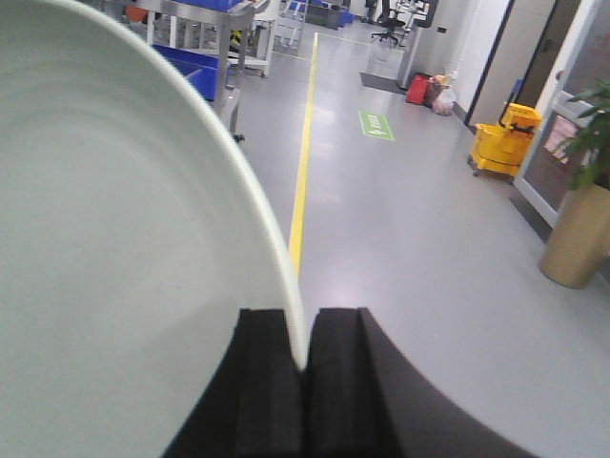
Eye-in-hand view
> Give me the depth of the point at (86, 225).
roughly 0.16 m
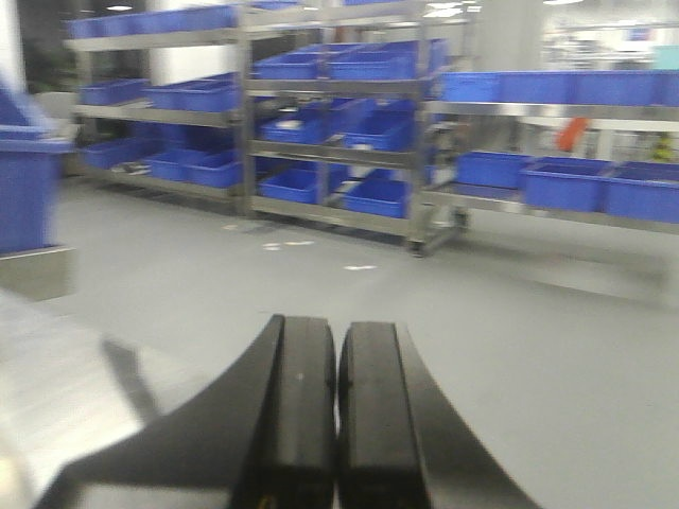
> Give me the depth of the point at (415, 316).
roughly 2.22 m
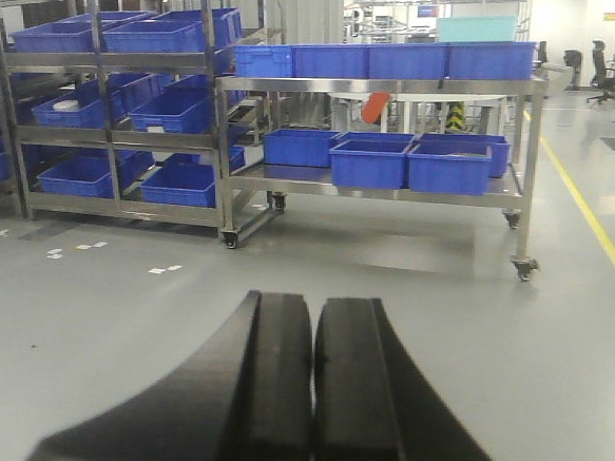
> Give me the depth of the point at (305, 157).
roughly 2.69 m
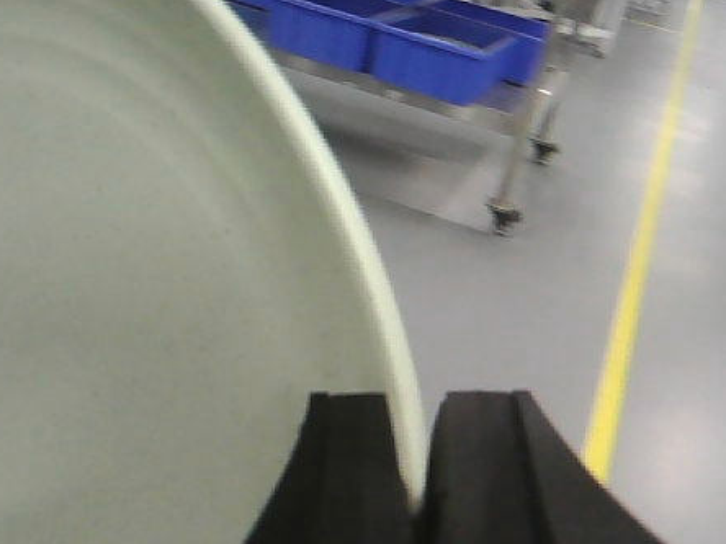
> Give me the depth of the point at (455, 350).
roughly 1.98 m
